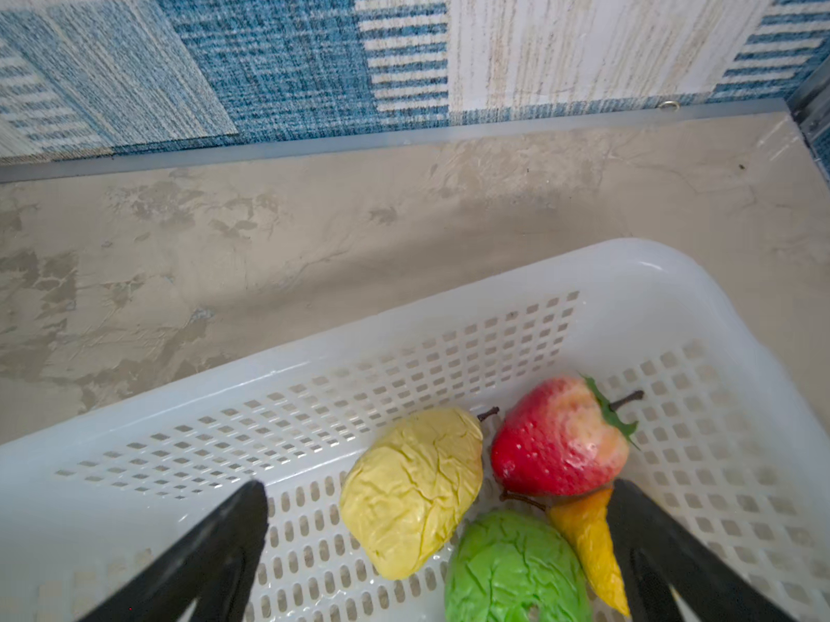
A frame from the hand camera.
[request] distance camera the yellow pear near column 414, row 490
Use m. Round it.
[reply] Approximately 0.17 m.
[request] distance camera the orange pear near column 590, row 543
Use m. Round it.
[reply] Approximately 0.17 m.
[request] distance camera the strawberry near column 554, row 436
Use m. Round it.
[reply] Approximately 0.18 m.
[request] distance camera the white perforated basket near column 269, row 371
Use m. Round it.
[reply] Approximately 0.15 m.
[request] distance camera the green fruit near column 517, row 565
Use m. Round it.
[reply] Approximately 0.15 m.
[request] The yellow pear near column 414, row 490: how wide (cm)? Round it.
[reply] Around 5 cm, I'd say.
